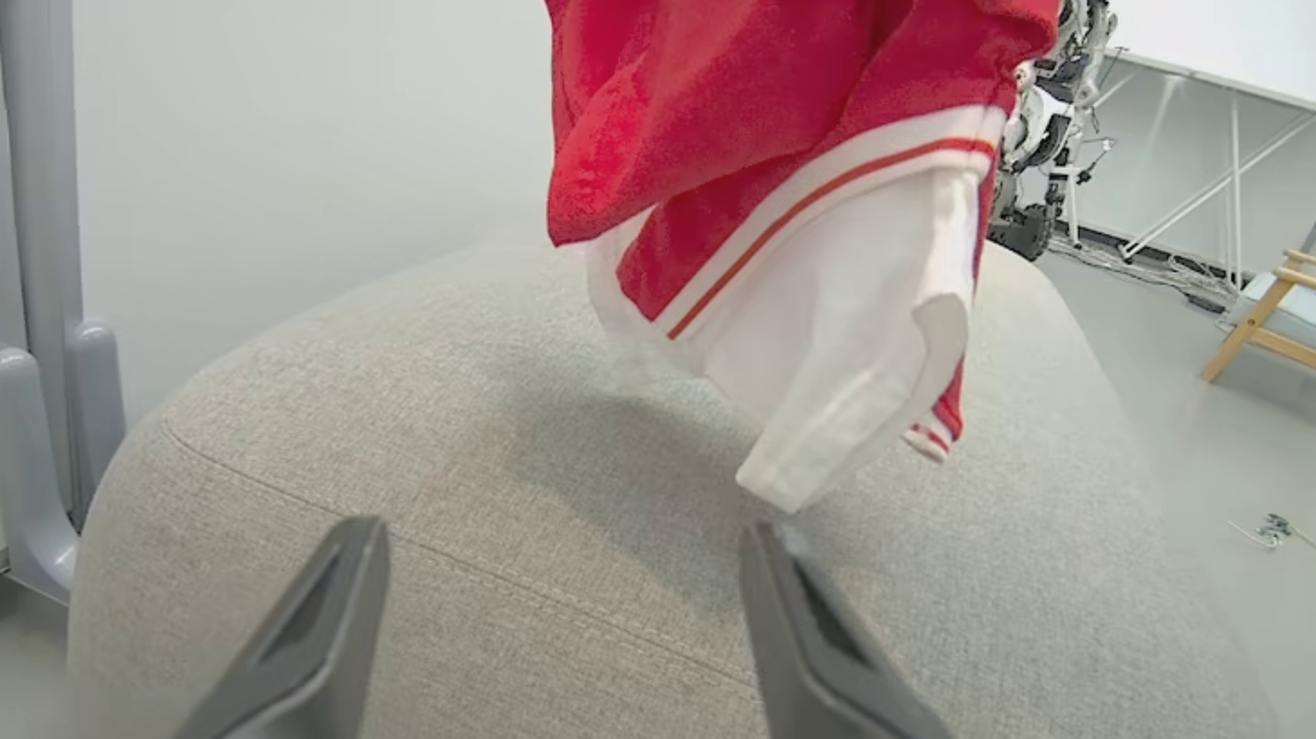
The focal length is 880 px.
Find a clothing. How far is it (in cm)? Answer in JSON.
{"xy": [803, 20], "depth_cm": 26.0}
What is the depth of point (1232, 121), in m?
2.896
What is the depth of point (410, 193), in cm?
100.2
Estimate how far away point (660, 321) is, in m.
0.362
